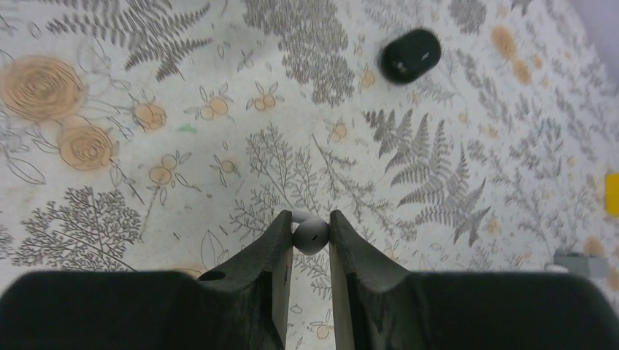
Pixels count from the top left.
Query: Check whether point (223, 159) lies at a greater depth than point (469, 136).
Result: no
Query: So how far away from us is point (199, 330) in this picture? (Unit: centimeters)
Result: 3.3 centimetres
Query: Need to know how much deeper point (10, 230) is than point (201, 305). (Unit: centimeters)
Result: 13.1 centimetres
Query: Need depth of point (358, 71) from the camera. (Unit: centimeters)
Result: 27.0 centimetres
